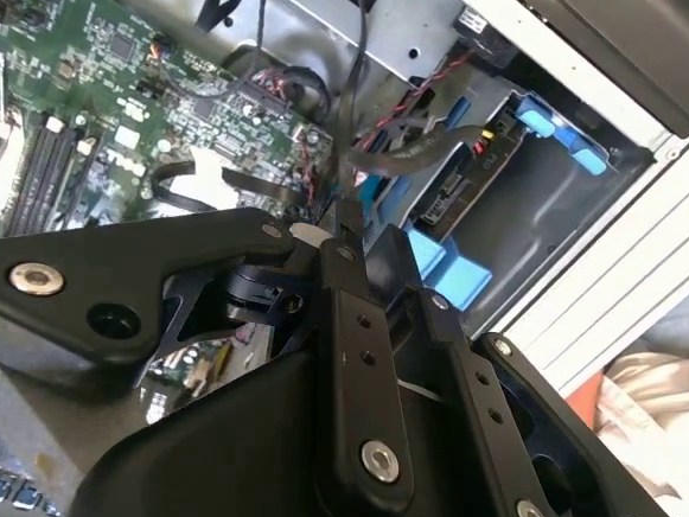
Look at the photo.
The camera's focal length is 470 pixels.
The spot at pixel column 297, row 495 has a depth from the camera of 6 centimeters.
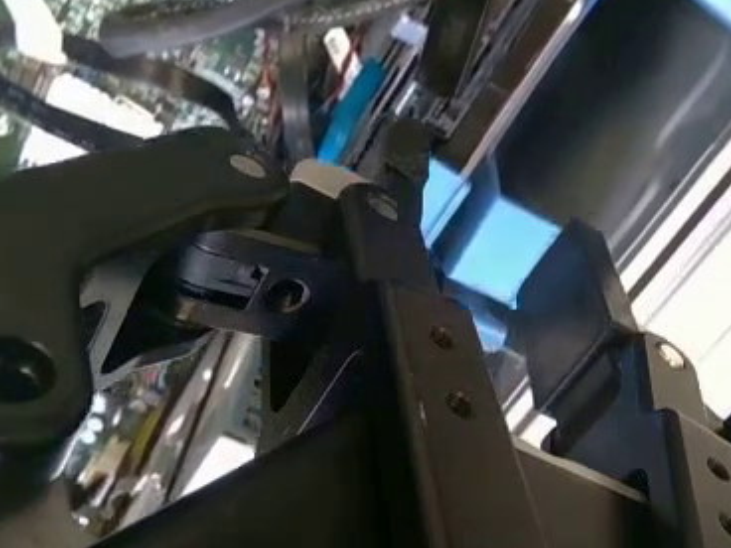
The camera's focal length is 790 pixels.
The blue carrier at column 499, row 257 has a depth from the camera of 20 centimeters.
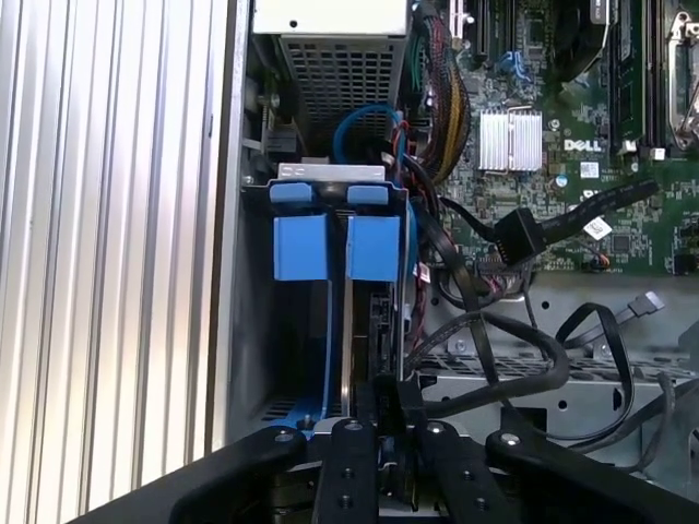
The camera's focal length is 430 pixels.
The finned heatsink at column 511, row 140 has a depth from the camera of 30 centimeters.
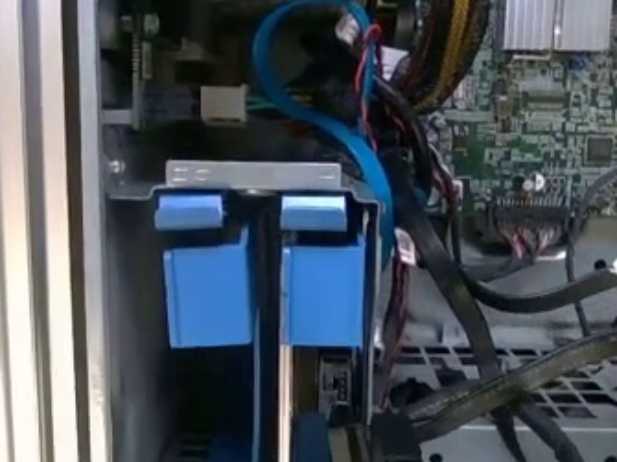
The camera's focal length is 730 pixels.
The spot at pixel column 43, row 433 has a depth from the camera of 36 centimeters.
